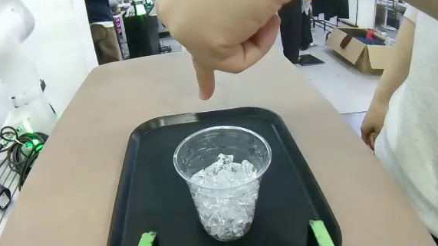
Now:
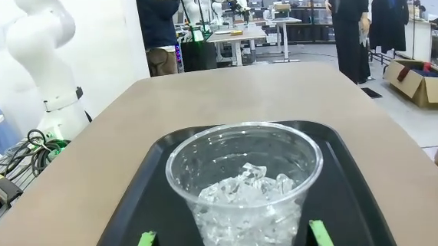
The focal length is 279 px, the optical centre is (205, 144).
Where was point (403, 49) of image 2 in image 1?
[347, 16]
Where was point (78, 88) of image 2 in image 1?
[41, 81]
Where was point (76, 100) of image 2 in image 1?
[41, 93]
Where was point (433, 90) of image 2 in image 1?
[375, 57]
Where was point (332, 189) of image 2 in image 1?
[279, 164]
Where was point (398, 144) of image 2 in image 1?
[331, 125]
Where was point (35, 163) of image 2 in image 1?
[10, 158]
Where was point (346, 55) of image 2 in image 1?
[288, 24]
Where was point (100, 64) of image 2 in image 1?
[49, 48]
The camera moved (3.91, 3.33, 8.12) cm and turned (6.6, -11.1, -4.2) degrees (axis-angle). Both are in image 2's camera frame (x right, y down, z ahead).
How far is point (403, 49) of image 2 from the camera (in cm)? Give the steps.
Same point in image 1: (347, 16)
Lens distortion: too large to triangulate
Estimated depth: about 351.5 cm
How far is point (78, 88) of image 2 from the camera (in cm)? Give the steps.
Same point in image 1: (41, 81)
Lens distortion: too large to triangulate
Estimated depth: about 74.6 cm
